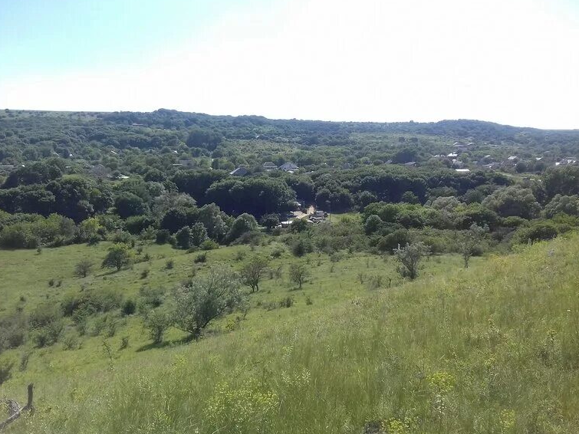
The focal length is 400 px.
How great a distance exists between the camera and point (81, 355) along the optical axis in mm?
19389

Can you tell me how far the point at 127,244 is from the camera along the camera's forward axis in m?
47.6

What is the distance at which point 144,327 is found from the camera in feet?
75.0

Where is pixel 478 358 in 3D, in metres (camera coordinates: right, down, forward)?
(2.11, 1.58, 4.40)

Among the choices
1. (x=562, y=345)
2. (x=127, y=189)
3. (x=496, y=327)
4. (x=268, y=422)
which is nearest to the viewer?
(x=268, y=422)

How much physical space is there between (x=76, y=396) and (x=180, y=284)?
25952mm

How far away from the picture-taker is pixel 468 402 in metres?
3.60

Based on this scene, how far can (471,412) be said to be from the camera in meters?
3.41

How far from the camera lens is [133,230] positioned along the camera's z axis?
189ft

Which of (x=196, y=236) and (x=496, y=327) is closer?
(x=496, y=327)

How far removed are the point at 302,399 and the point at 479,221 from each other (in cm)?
4718

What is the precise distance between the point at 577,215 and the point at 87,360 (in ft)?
140

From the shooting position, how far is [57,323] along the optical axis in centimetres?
2455

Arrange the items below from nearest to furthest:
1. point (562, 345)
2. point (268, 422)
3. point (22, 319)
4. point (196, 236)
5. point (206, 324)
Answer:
point (268, 422) < point (562, 345) < point (206, 324) < point (22, 319) < point (196, 236)

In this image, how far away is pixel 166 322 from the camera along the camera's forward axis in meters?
20.1

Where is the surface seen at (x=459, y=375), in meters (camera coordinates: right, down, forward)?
(1.78, 1.66, 4.14)

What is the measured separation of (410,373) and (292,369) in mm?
1374

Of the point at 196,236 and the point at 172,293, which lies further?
the point at 196,236

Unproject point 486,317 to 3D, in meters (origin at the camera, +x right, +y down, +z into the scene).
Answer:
(2.79, 1.42, 5.62)

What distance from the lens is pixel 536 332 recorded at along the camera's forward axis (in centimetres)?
477

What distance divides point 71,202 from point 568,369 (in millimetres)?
71499

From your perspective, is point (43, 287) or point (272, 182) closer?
point (43, 287)

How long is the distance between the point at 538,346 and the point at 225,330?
12.4 metres
